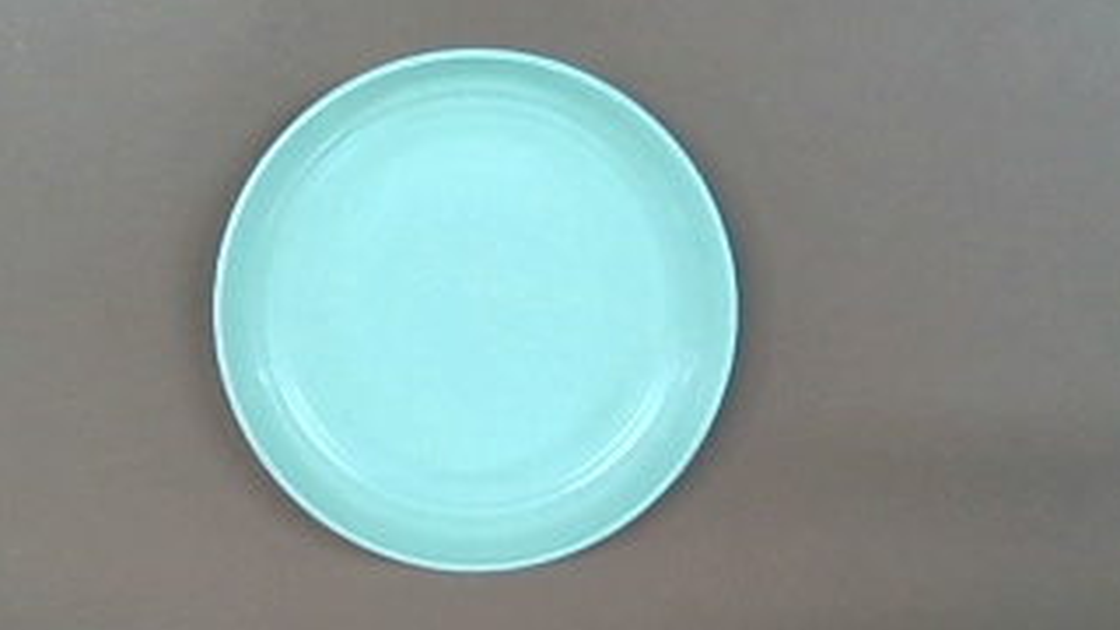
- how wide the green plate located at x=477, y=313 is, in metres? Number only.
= 0.198
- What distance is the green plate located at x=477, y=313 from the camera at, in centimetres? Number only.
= 53.5
